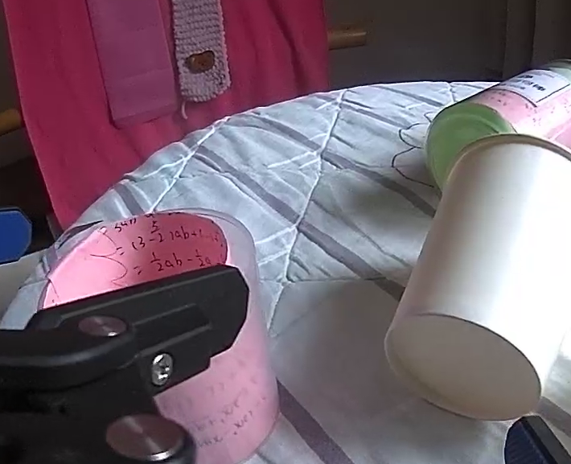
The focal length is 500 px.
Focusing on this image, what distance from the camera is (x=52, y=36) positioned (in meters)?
0.91

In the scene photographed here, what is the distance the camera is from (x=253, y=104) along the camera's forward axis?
1.06m

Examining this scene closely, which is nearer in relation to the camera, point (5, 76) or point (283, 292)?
point (283, 292)

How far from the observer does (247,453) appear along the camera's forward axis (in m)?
0.15

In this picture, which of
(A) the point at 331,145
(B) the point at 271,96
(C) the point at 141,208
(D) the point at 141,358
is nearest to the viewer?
(D) the point at 141,358

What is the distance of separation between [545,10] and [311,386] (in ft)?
3.66

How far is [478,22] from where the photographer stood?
4.275 ft

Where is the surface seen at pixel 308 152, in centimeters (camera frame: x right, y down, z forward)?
(1.5, -5.5, 34.0)

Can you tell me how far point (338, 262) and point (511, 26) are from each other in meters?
1.13

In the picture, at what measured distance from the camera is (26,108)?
0.95 meters

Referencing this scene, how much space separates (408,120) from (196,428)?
0.30 m

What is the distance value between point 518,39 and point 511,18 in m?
0.06

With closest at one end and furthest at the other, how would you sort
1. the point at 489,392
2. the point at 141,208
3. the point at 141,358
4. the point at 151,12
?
the point at 141,358, the point at 489,392, the point at 141,208, the point at 151,12

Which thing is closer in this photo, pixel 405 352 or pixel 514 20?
pixel 405 352

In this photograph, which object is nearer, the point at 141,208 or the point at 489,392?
the point at 489,392

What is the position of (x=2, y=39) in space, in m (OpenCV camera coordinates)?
(-0.781, -0.546, 1.135)

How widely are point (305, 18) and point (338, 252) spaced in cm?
89.3

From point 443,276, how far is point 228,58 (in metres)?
0.96

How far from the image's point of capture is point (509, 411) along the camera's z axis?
13.8cm

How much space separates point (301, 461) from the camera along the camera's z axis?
149 millimetres

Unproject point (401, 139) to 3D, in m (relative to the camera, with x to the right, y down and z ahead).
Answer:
(0.080, -0.066, 0.339)

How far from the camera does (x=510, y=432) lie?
102 mm

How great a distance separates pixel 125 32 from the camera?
3.082 feet
